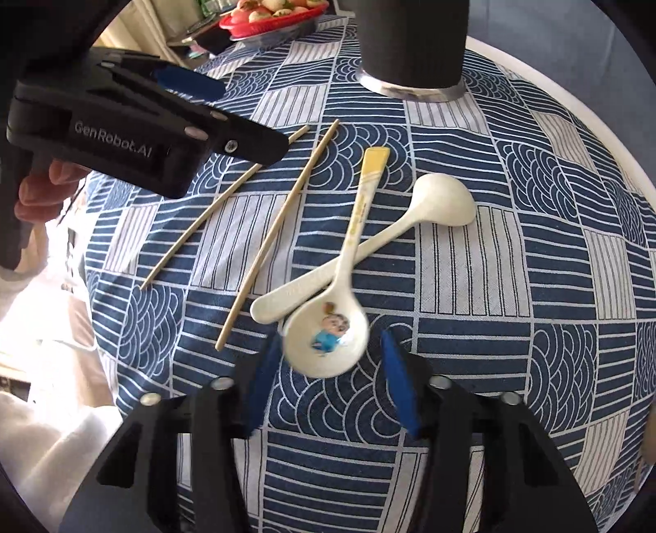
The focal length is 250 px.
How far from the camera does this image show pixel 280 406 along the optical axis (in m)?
0.123

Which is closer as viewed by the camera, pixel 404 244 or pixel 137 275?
pixel 404 244

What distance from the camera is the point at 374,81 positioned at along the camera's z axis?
0.188m

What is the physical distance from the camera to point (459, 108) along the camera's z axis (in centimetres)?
17.2

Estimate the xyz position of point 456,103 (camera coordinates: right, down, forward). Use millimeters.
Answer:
(121, -158, 175)

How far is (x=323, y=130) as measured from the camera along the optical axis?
7.24 inches

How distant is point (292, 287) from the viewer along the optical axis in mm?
140

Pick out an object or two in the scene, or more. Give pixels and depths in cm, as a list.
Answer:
- plain spoon [441, 199]: 13.2 cm
- cartoon spoon [326, 340]: 12.0 cm

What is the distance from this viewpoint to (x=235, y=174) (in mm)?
182

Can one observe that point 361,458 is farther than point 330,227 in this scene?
No

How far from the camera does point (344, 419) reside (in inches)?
4.56

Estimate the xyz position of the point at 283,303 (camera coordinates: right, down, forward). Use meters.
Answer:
(-0.024, 0.017, 0.138)

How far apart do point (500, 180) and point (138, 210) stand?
0.324 meters

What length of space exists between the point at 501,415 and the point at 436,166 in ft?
0.512

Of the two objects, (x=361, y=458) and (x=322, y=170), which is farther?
(x=322, y=170)

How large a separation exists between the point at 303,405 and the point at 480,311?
4.30 inches

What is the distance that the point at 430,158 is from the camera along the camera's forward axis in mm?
156

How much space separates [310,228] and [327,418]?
111mm
